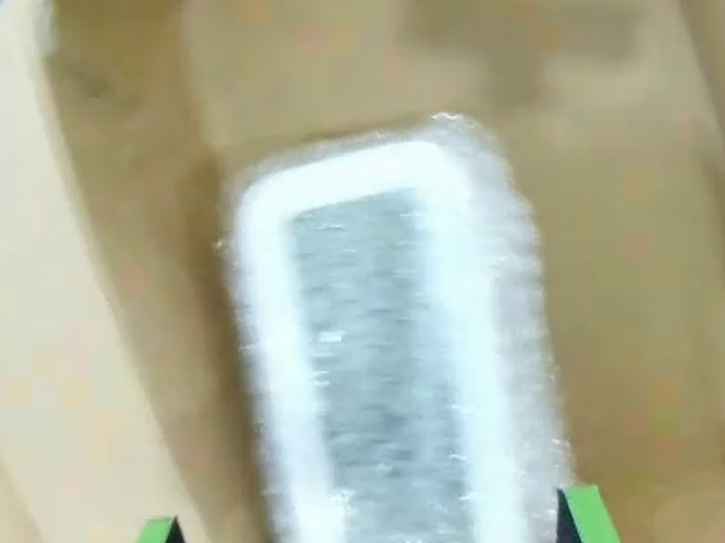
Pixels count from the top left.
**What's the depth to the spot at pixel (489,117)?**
22.5 centimeters

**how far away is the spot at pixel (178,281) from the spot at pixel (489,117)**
12.0 centimeters

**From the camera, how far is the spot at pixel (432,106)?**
22.9 centimeters

